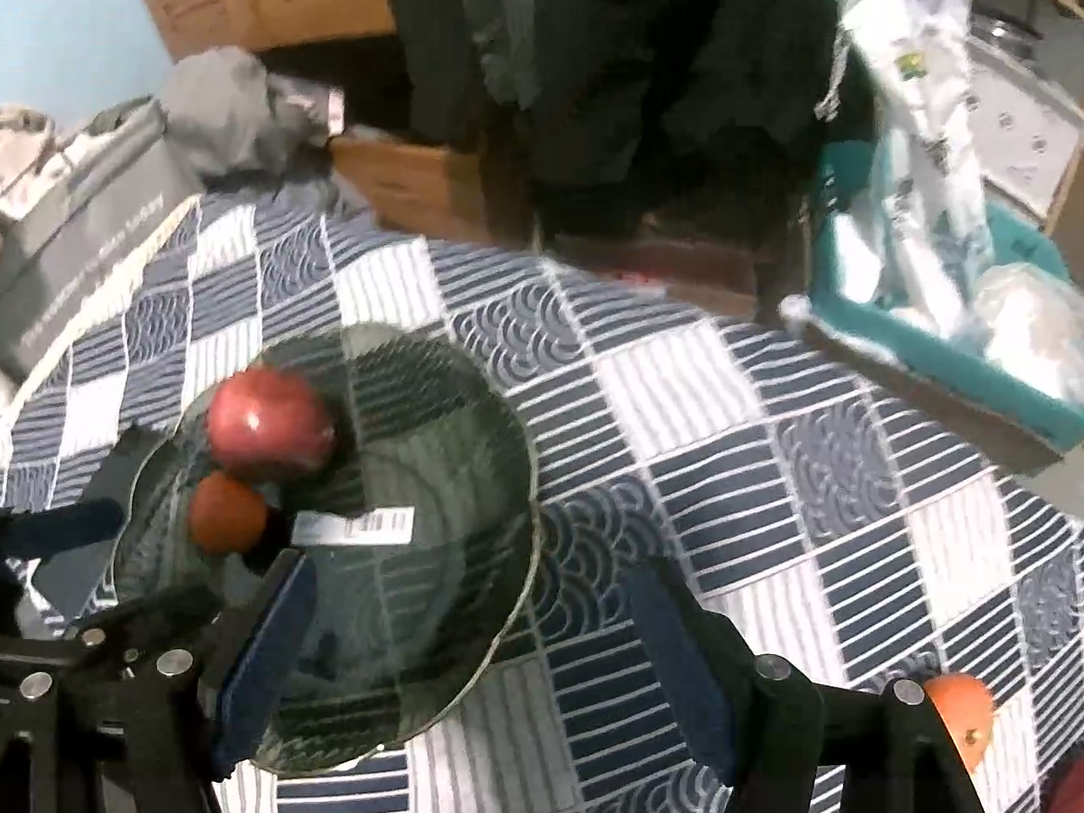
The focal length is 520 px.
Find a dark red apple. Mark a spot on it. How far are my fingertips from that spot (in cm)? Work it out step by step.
Where the fingertips would meet: at (475, 571), depth ≈ 12.9 cm
Dark red apple: at (271, 424), depth ≈ 26.1 cm
Ahead = object depth − fingertip depth = 26.1 − 12.9 = 13.2 cm
Right of the fingertips ≈ -10.7 cm
Down from the fingertips ≈ -3.8 cm
Straight-line distance = √(ahead² + right² + down²) = √(13.2² + (-10.7)² + (-3.8)²) = 17.4 cm
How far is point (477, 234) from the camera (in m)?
0.802
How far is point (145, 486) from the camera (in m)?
0.309
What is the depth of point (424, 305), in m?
0.337
